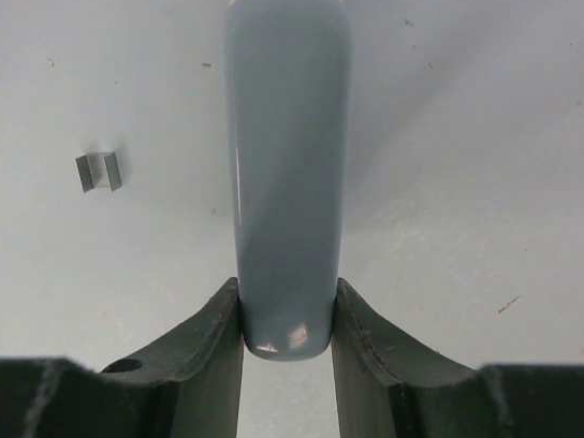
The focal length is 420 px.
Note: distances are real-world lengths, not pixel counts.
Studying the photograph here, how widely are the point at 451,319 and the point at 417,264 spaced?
30 millimetres

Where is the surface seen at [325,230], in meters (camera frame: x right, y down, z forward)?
(0.009, 0.003, 0.113)

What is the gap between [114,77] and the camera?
161 mm

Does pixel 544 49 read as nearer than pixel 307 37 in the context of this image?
No

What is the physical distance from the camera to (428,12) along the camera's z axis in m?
0.14

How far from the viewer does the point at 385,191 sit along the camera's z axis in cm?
16.2

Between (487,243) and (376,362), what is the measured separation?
109 millimetres

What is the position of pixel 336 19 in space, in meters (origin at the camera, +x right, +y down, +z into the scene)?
(0.010, -0.043, 0.092)

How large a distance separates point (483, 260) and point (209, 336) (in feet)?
0.40

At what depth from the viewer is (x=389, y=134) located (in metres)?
0.15

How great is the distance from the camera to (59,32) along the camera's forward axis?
0.16 meters

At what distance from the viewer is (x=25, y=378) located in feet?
0.11

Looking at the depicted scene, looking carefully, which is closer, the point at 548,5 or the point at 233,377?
the point at 233,377

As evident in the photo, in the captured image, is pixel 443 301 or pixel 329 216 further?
pixel 443 301

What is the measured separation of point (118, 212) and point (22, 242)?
2.07 inches

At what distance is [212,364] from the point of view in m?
0.08

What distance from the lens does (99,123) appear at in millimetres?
168

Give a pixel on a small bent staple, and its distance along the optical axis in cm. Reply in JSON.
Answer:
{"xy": [99, 171], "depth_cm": 17.5}
